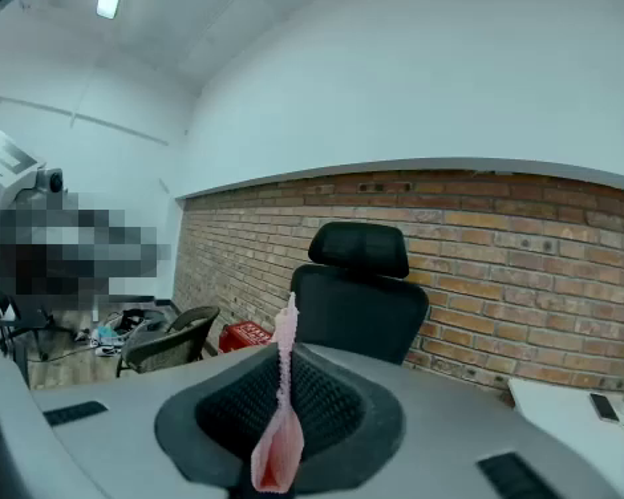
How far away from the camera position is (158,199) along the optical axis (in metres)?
2.107

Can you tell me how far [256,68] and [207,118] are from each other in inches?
34.63

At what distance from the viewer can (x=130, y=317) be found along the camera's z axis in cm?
144.6

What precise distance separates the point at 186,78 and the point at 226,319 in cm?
335.1

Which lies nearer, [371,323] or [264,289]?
[371,323]

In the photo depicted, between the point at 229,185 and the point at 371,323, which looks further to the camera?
the point at 229,185

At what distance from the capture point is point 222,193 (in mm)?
1701

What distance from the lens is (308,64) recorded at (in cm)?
99.3

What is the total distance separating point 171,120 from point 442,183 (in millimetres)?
3168

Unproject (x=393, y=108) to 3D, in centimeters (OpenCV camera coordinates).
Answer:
(34.6, -56.3, 69.1)

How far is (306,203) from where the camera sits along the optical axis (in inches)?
43.86

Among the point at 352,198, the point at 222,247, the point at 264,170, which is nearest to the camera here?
the point at 352,198

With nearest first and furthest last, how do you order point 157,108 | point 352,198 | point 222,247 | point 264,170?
point 352,198 → point 264,170 → point 222,247 → point 157,108

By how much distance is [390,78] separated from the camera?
68.7cm

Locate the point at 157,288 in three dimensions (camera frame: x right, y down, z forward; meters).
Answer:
(-2.039, 0.553, 2.193)

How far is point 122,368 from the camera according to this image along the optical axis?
2.286 ft

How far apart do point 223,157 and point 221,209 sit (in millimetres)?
467

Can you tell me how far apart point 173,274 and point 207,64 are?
2.937 meters

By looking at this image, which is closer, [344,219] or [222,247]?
[344,219]

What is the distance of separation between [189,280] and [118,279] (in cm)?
103.0

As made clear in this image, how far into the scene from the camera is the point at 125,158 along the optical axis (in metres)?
1.717

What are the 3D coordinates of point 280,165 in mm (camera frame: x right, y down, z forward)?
(-167, -471, 1051)

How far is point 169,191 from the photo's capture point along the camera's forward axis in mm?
2195
